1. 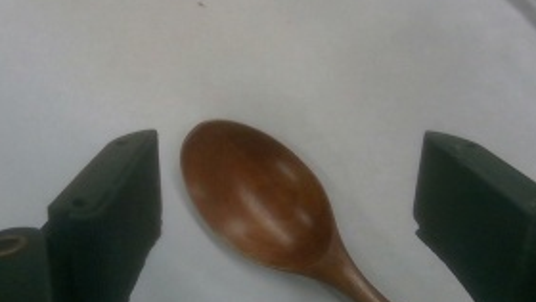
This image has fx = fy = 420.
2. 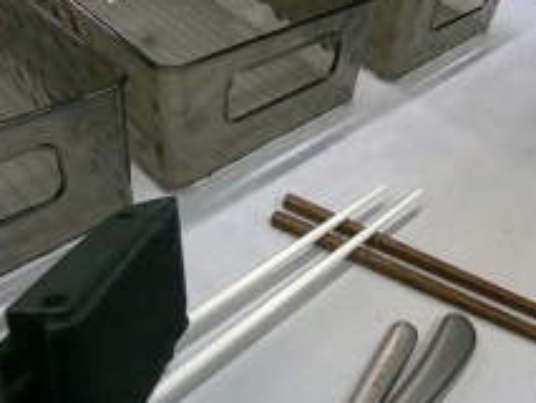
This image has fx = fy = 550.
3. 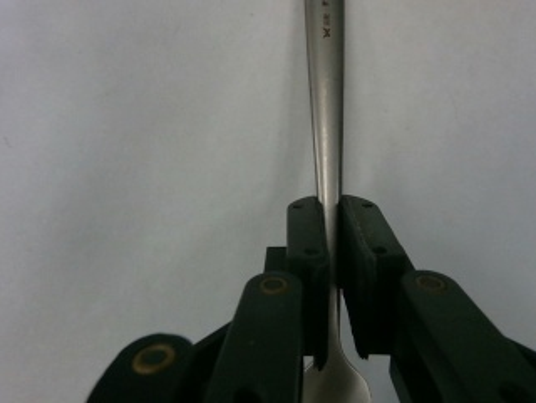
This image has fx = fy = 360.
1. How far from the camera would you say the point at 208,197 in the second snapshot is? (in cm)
around 29.3 cm
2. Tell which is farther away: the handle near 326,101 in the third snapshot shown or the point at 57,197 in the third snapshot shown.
the point at 57,197 in the third snapshot shown
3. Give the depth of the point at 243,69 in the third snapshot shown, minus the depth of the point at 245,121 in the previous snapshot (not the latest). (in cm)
-17.0 cm
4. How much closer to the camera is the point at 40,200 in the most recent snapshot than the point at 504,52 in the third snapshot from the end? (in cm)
5.0 cm
